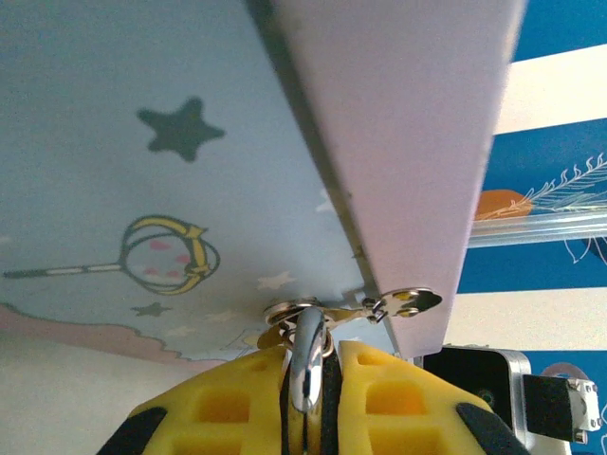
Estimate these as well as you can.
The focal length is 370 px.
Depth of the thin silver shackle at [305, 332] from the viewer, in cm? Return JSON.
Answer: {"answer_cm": 7.0}
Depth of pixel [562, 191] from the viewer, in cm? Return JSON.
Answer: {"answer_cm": 65.7}
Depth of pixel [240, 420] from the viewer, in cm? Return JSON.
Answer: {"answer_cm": 6.6}
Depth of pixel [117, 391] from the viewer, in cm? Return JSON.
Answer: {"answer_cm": 11.2}
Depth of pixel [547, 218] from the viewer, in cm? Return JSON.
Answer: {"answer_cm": 72.4}
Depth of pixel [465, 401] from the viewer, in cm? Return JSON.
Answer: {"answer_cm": 6.4}
